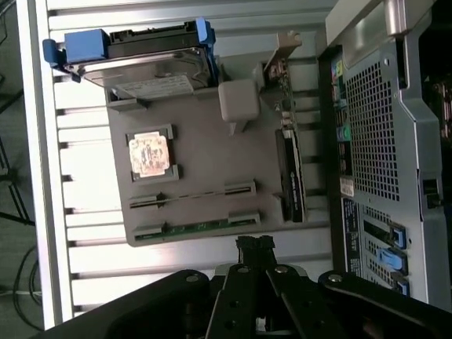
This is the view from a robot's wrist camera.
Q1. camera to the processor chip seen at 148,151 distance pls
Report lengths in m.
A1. 0.348 m

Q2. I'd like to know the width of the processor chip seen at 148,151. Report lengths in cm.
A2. 4.3 cm

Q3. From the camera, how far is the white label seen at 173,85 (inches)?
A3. 11.7 in

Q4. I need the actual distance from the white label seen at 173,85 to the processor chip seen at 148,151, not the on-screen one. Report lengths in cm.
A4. 8.9 cm

